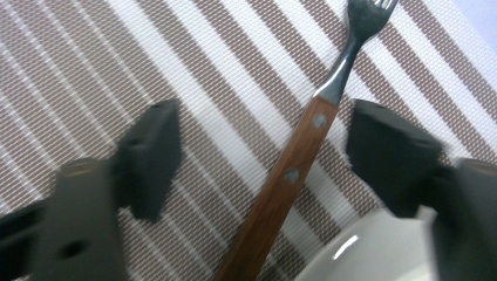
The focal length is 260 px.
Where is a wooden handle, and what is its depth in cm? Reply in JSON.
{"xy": [242, 264], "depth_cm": 9.6}
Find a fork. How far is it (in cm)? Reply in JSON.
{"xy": [369, 12], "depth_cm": 12.4}
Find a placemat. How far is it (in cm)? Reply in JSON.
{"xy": [101, 57], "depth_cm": 11.5}
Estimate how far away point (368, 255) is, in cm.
11.6
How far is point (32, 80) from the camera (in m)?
0.111
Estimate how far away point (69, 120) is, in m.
0.111
